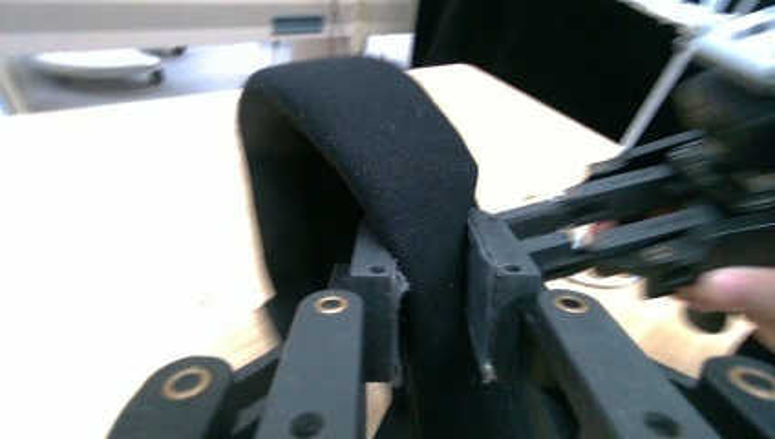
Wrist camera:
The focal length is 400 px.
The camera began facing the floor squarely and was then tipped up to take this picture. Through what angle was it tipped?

Approx. 50 degrees.

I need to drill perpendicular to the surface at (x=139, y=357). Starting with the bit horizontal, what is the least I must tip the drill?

Approx. 90 degrees.

